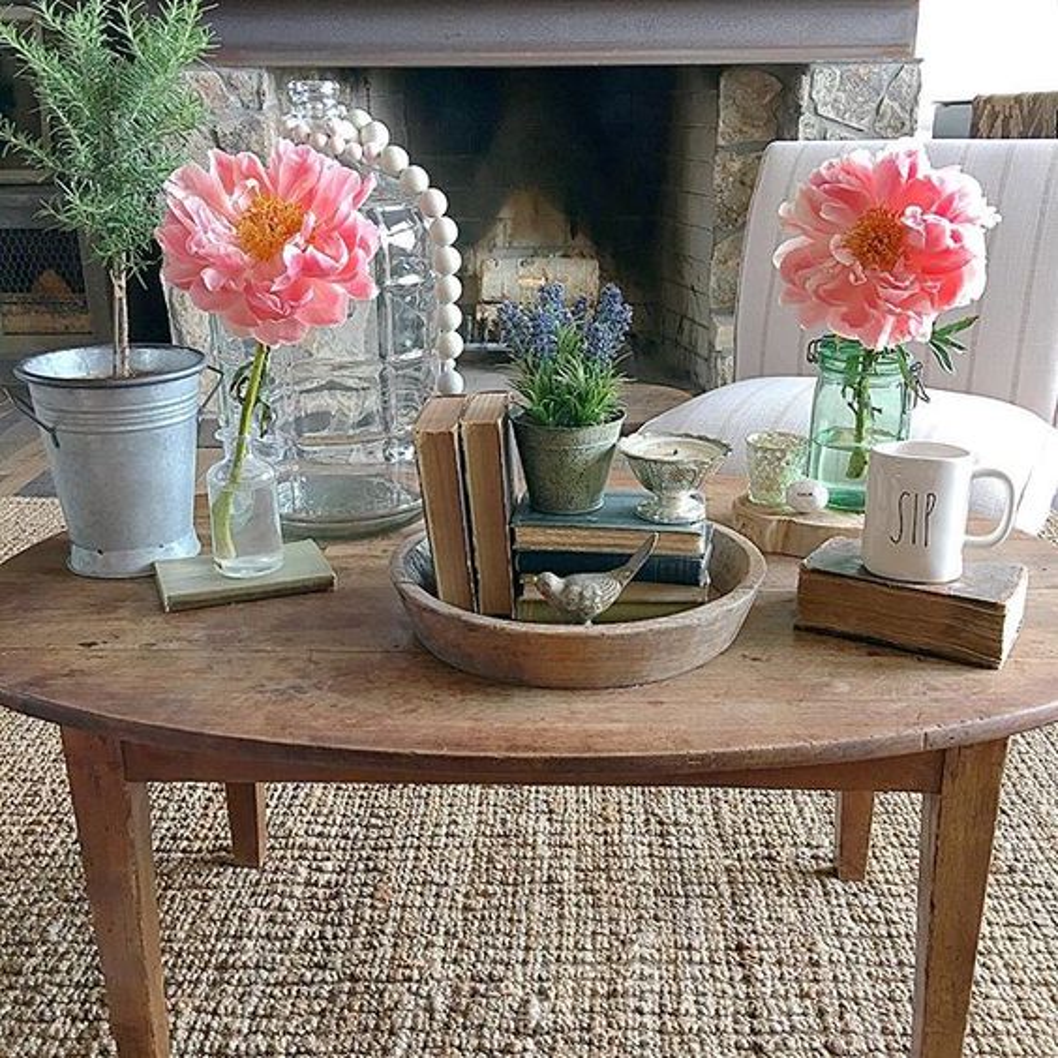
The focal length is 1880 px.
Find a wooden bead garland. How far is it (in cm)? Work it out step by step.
Pixel: (430, 201)
Opposite edges: (344, 107), (464, 385)
Apparent size = √((464 - 344)² + (385 - 107)²) = 303 px
Actual size ≈ 29.6 cm
Distance = focal length × actual size / apparent size = 1880 × 29.6 / 303 = 183.7 cm
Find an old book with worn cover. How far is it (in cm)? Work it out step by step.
Pixel: (914, 606)
Opposite edges: (798, 589), (1021, 621)
Apparent size = √((1021 - 798)² + (621 - 589)²) = 225 px
Actual size ≈ 17.0 cm
Distance = focal length × actual size / apparent size = 1880 × 17.0 / 225 = 142.0 cm
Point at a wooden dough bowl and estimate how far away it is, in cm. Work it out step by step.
Pixel: (578, 642)
Opposite edges: (417, 634), (743, 619)
Apparent size = √((743 - 417)² + (634 - 619)²) = 326 px
Actual size ≈ 23.8 cm
Distance = focal length × actual size / apparent size = 1880 × 23.8 / 326 = 137.3 cm
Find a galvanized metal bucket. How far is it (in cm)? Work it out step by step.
Pixel: (120, 453)
Opposite edges: (104, 346), (139, 574)
Apparent size = √((139 - 104)² + (574 - 346)²) = 231 px
Actual size ≈ 19.2 cm
Distance = focal length × actual size / apparent size = 1880 × 19.2 / 231 = 156.3 cm
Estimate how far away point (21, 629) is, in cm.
146.6
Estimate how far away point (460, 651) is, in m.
1.38
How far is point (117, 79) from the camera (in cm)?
146.5
